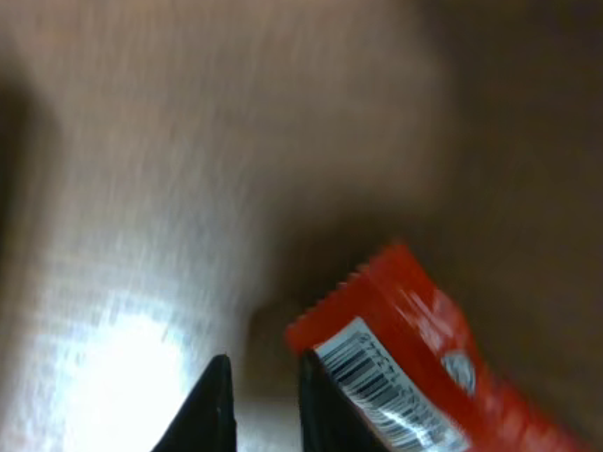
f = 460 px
Estimate the real-world distance between point (90,353) and point (59,237). Round it. Tell me briefly.
Answer:
Estimated: 3 centimeters.
How far into the scene is point (7,144), counting from the camera? Round it. Tell me briefly.
Answer:
Depth: 10 centimeters.
Less than 7 centimeters between the lens and point (139,206)? Yes or no?
Answer:
No.
Checking: how far is point (230,344) from my camera right now? Round it. Tell me briefly.
Answer:
The depth is 11 centimeters.
How far does point (59,237) lie from the point of view of this shot? Round it. Tell me briefly.
Answer:
Maybe 11 centimeters.
depth from camera for point (90,353)
Round it. Tell me briefly.
Answer:
Depth: 11 centimeters.
Looking at this photo, what's the depth of point (546,280)? Round it. Tell me briefly.
Answer:
Around 11 centimeters.
